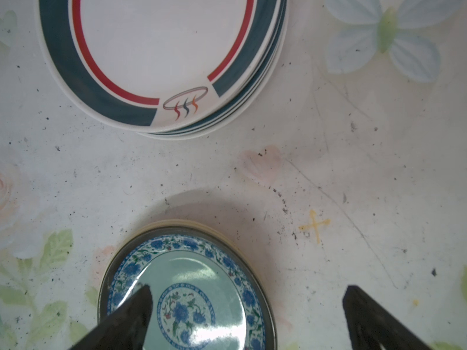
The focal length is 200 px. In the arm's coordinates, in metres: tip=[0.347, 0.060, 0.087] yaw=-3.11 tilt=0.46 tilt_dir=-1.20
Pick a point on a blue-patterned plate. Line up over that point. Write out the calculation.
Blue-patterned plate: at (212, 312)
Spot straight below the gripper: (260, 244)
Gap right in the image ~ -0.038 m
Gap up in the image ~ -0.050 m
Image right, in the arm's axes = (cos(yaw), sin(yaw)) = (cos(-3.11), sin(-3.11)) = (-1.000, -0.032)
Image up, in the arm's axes = (-sin(yaw), cos(yaw)) = (0.032, -1.000)
Move = gap right * image right + gap up * image up = -0.038 * (-1.000, -0.032) + (-0.050) * (0.032, -1.000) = (0.036, 0.051) m
Goal = tip + move = (0.347, 0.060) + (0.036, 0.051) = (0.383, 0.111) m
Distance to move = sqrt(0.036**2 + 0.051**2) = 0.062 m
Lined up already (within 0.02 m)? 0.062 >= 0.02, so no
